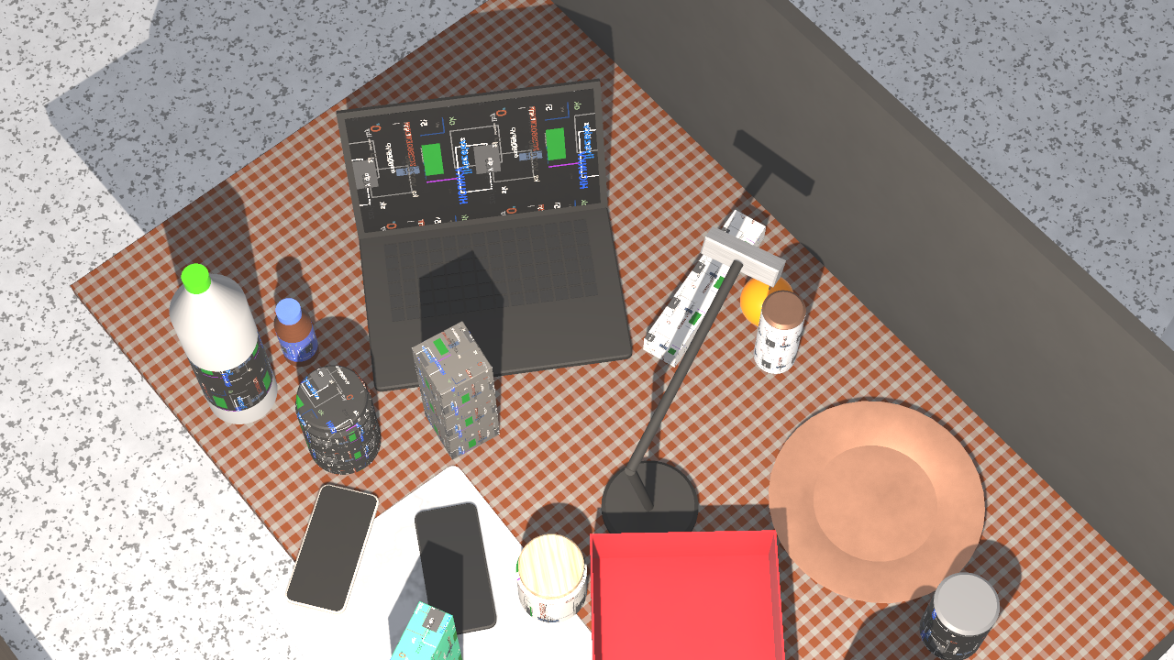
distance camera to the box @ (457,390): 2.1 meters
distance camera to the jar @ (337,420): 2.2 meters
viewer distance to the point at (439,437): 2.3 meters
depth of the phone @ (456,566): 2.2 meters
viewer distance to the point at (609,585): 2.2 meters
the point at (750,566) z-depth: 2.2 meters
